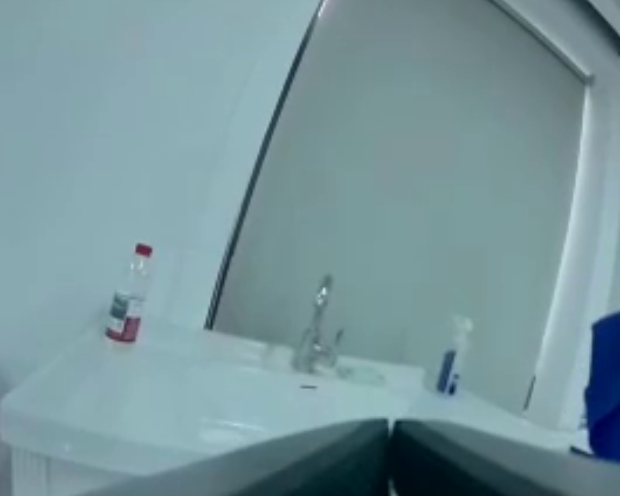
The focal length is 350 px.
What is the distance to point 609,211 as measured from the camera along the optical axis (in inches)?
53.82

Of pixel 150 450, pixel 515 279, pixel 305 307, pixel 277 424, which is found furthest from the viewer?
pixel 515 279

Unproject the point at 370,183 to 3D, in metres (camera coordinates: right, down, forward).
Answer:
(0.204, -0.222, 1.182)

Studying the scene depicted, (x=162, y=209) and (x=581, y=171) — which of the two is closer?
(x=162, y=209)

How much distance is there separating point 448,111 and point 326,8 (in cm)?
60.5

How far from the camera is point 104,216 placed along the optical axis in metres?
0.831

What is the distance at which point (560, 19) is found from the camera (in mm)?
1301

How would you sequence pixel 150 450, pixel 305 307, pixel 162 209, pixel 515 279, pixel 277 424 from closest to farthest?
pixel 150 450 < pixel 277 424 < pixel 162 209 < pixel 305 307 < pixel 515 279

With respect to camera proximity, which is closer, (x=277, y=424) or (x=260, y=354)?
(x=277, y=424)

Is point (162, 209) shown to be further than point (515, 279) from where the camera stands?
No

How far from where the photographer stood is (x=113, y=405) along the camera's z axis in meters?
0.440

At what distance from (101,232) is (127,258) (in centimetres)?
8.9

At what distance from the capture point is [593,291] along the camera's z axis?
1.326 meters

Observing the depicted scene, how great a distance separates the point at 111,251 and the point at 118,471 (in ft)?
1.943

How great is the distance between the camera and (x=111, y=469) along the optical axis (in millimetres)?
362

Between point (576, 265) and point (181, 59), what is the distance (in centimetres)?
182.2

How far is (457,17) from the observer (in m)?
1.280

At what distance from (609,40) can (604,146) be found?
69.7cm

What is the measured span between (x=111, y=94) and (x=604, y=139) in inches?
83.78

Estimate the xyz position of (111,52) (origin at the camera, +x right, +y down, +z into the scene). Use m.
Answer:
(-0.532, -0.496, 0.819)

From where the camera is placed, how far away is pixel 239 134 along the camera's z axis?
3.005ft

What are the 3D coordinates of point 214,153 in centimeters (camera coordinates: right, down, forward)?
(-25.0, -24.1, 89.8)

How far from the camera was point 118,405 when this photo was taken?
444mm
